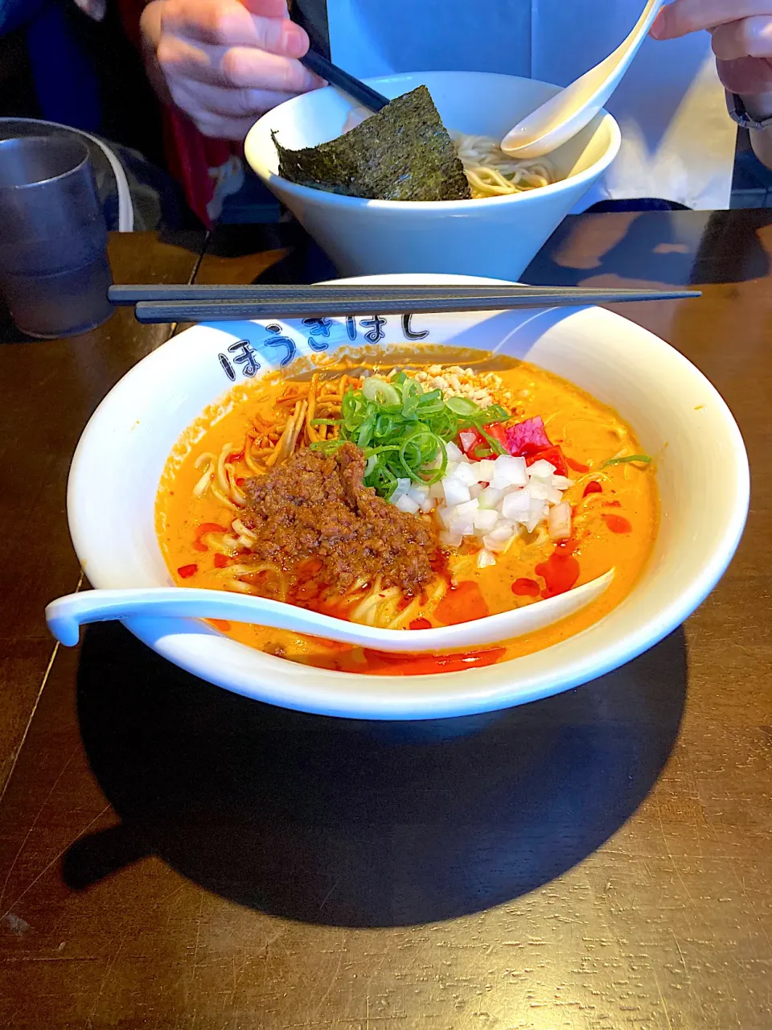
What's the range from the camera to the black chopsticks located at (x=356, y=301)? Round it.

Around 16in

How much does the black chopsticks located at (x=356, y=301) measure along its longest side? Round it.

Around 9in

